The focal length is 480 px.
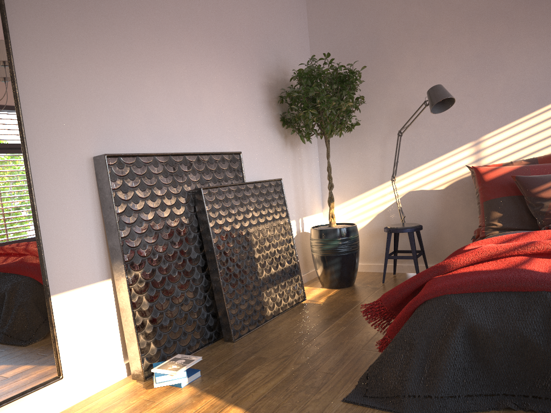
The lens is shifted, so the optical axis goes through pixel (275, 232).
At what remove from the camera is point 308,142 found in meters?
4.67

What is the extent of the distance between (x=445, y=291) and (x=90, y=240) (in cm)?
181

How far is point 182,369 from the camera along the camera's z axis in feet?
8.10

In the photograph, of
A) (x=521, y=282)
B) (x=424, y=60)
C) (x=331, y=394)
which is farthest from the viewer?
(x=424, y=60)

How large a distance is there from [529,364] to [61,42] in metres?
2.62

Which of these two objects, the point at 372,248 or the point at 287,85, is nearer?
the point at 287,85

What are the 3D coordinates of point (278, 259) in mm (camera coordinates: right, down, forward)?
(27, 208, 3693)

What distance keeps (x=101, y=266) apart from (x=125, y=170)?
1.77 feet

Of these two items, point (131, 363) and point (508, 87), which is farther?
point (508, 87)

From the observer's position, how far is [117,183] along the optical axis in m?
2.56

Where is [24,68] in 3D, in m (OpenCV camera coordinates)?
(-1.17, -0.76, 2.22)

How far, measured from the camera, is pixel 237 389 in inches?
94.7

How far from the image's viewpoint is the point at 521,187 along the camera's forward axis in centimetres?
328

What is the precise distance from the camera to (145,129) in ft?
9.35

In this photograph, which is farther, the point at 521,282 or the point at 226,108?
the point at 226,108

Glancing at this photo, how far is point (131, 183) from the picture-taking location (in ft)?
8.65

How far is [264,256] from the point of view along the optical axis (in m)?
3.53

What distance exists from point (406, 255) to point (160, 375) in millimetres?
2832

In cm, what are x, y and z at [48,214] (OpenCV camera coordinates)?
(-110, -9, 231)

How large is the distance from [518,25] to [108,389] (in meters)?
3.96

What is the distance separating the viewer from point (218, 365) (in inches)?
108

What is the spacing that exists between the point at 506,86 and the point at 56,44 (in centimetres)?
336

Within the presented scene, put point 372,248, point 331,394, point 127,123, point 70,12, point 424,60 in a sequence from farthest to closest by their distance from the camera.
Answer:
point 372,248 > point 424,60 > point 127,123 > point 70,12 > point 331,394
